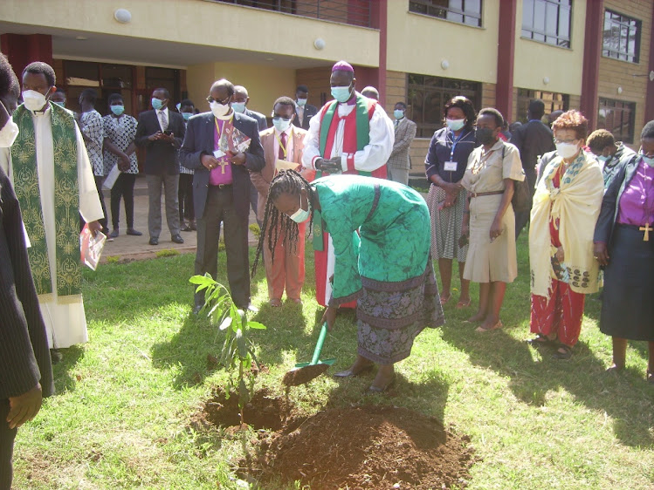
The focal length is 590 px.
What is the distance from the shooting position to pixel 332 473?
3051 mm

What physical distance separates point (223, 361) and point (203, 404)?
0.52 m

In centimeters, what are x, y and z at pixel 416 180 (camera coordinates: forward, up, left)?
(1705, 188, -258)

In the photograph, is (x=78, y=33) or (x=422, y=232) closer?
(x=422, y=232)

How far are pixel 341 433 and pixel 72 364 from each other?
7.59 ft

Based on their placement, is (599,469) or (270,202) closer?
(599,469)

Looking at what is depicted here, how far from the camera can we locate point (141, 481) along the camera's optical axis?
3.09m

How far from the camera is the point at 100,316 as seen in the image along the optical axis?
5526 mm

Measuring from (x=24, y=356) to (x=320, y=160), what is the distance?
3734 mm

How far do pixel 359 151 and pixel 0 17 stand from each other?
7.36 metres

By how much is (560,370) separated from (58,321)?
12.9 ft

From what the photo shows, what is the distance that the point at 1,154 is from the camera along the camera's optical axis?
4.21 meters

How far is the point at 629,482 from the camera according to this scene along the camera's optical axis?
10.3ft

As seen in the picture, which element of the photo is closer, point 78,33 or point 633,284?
point 633,284

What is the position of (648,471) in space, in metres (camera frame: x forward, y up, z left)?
(3.26, -1.25, -1.78)

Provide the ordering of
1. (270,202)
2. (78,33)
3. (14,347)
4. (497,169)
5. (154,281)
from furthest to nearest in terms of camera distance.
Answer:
(78,33) > (154,281) > (497,169) > (270,202) > (14,347)

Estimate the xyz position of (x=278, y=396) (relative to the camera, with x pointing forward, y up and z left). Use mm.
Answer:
(3982, -1025, 325)

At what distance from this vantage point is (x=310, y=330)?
529cm

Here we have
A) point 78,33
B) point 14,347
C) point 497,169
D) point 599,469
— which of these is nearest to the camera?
point 14,347

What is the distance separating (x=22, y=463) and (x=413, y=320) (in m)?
2.48

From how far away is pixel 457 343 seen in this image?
16.7 feet

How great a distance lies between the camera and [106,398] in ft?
13.0

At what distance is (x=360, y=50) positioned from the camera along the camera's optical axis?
1513 cm
